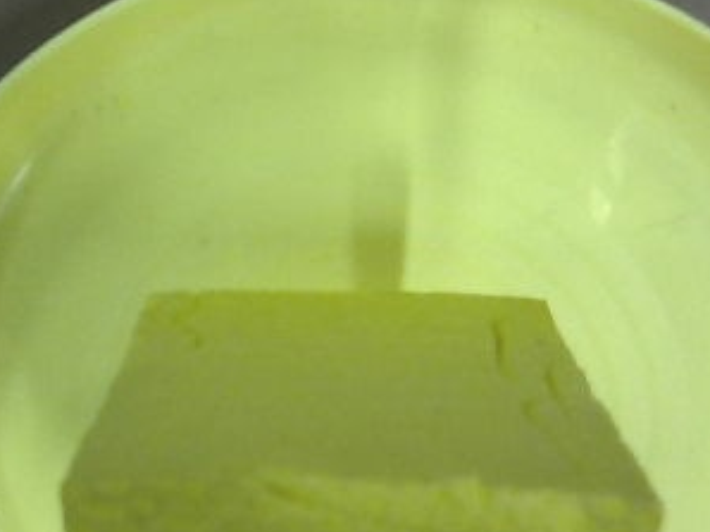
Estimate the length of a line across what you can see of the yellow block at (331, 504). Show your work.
Physical size ~ 6.3 cm
Edges: (63, 504), (658, 504)
Size in pixels = 658 - 63 = 595 px
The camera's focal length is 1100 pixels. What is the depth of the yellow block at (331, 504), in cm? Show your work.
Distance from the camera = focal length * physical size / size in pixels = 1100 * 6.3 / 595 = 11.6 cm
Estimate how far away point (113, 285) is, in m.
0.208
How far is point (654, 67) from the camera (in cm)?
18.7
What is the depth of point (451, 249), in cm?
20.0
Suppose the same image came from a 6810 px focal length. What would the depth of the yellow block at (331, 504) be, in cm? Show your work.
Distance from the camera = focal length * physical size / size in pixels = 6810 * 6.3 / 595 = 72.1 cm
